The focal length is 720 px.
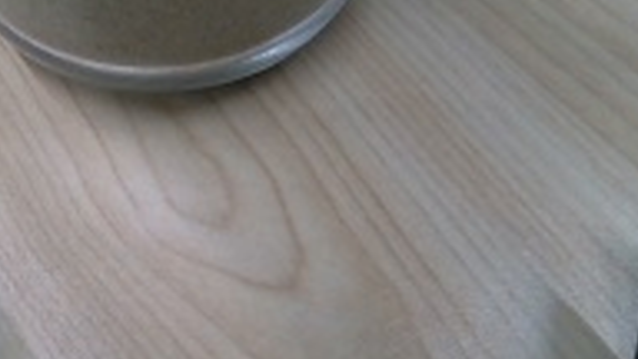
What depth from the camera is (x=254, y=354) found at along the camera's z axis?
0.126 metres

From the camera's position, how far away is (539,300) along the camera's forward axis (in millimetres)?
139

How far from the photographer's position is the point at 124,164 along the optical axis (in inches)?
5.53

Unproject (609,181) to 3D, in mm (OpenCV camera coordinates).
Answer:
(57, 1, 154)

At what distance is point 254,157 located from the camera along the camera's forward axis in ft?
0.477

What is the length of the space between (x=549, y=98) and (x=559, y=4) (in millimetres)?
27

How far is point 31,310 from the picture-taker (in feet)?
0.404

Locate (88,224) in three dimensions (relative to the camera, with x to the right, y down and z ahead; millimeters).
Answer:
(-44, 9, 133)

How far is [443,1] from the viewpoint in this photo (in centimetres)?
17.3

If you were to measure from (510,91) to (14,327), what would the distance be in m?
0.112

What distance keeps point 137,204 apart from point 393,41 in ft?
0.224

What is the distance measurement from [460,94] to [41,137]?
88 millimetres

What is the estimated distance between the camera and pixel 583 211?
150 mm

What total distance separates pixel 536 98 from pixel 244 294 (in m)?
0.077

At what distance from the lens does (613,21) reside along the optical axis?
17.7 cm

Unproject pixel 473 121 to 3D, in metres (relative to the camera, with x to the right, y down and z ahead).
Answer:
(0.031, -0.012, 0.157)

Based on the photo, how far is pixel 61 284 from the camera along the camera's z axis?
0.414ft
